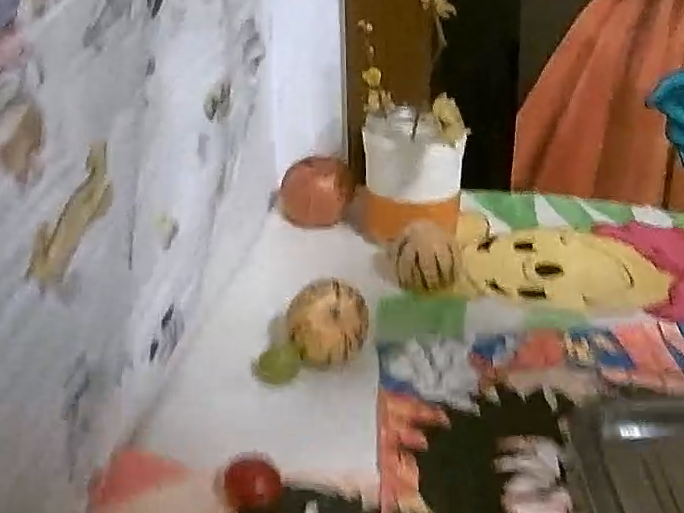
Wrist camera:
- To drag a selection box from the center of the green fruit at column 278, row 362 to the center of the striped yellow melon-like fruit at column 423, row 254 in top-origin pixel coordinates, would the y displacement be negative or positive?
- negative
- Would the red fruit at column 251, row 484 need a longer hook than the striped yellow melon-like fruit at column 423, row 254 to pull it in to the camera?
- no
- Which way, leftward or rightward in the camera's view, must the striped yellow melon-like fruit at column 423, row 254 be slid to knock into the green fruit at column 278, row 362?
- leftward
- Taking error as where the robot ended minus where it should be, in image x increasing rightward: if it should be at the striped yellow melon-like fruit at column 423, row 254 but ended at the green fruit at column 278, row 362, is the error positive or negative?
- negative
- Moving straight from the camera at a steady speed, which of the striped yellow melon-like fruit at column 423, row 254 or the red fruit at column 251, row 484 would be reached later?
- the striped yellow melon-like fruit
